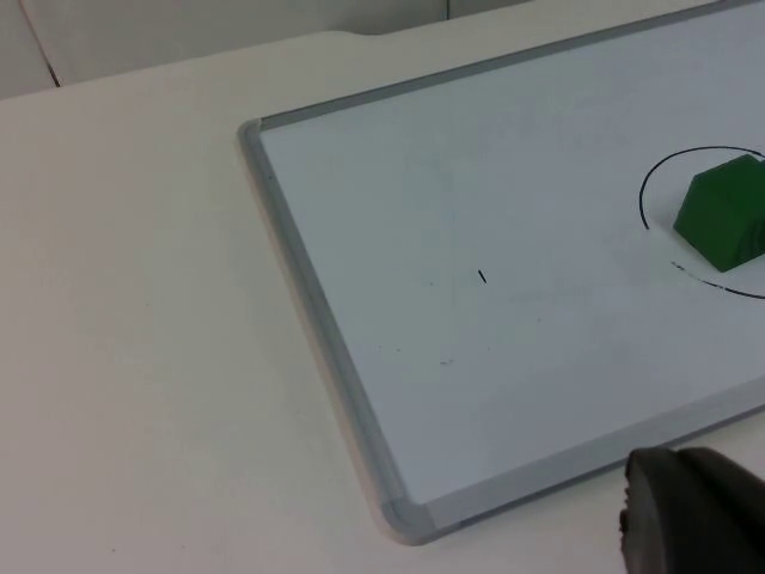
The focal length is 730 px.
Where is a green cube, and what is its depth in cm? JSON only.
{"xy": [726, 214], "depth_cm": 47.7}
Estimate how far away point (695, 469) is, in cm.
10.8
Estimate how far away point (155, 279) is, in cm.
51.9
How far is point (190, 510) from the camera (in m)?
0.41
